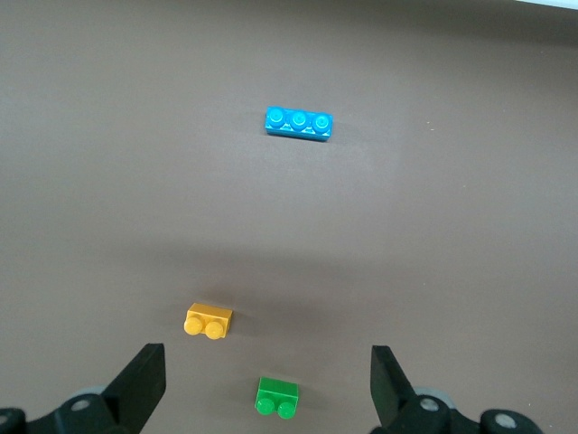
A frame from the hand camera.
Checking: how far is the point at (208, 371) from my camera right now?
56.7 cm
Estimate depth: the point at (471, 299).
56.6 cm
distance from camera to the point at (412, 107)?
54.0 cm
What's the camera's distance to the point at (76, 375)?
56.4 cm
Estimate depth: the point at (398, 190).
55.0 cm
How distant is the point at (208, 371) from the point at (398, 190)?
42.2 cm
